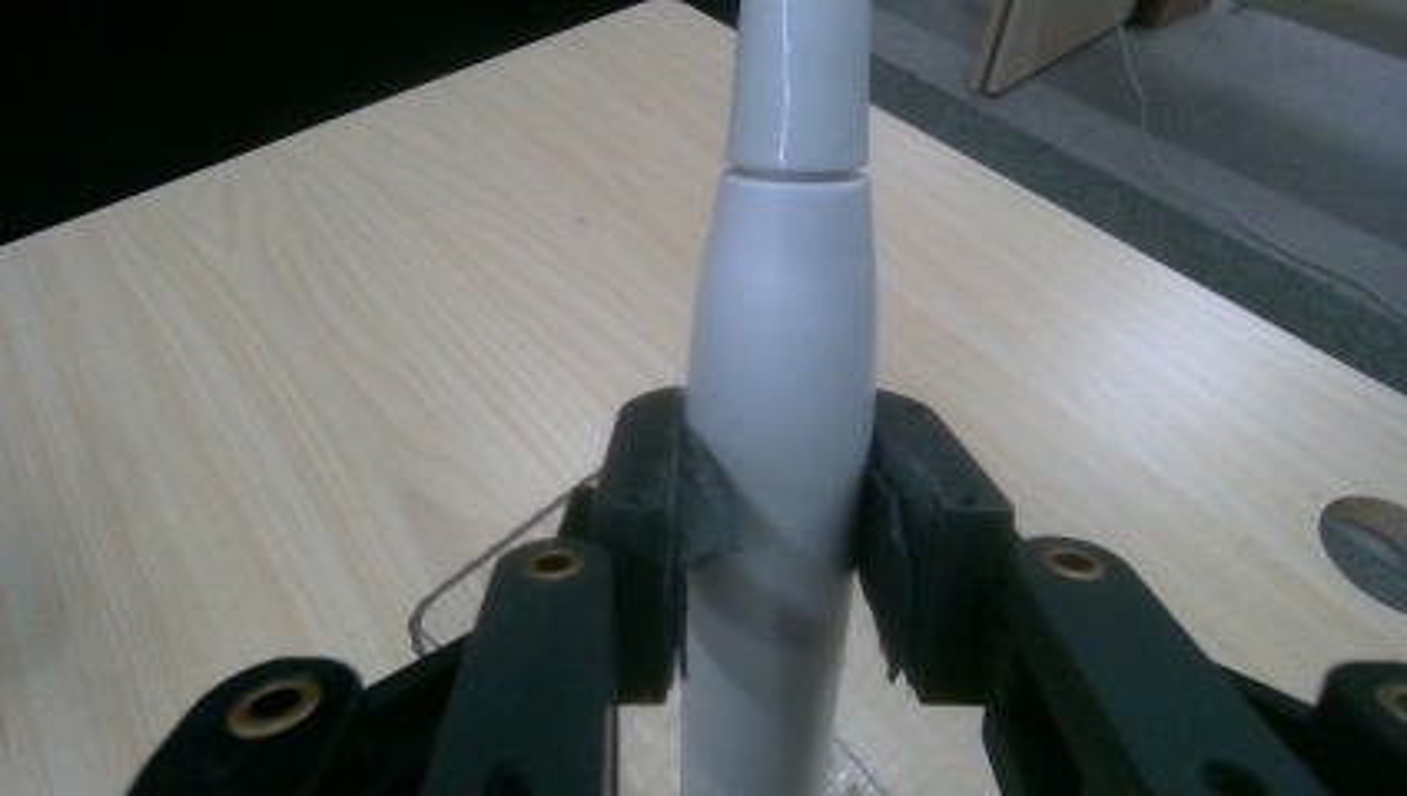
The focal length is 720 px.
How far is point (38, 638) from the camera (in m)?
0.256
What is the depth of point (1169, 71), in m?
1.688
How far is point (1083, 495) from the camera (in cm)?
28.7
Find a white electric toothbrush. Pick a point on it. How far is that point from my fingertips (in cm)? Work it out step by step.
Where the fingertips would meet: pixel (758, 453), depth ≈ 11.2 cm
White electric toothbrush: pixel (778, 406), depth ≈ 8.5 cm
Ahead = object depth - fingertip depth = 8.5 - 11.2 = -2.7 cm
Right of the fingertips ≈ 0.0 cm
Down from the fingertips ≈ -0.7 cm
Distance = √(ahead² + right² + down²) = √((-2.7)² + 0.0² + (-0.7)²) = 2.8 cm
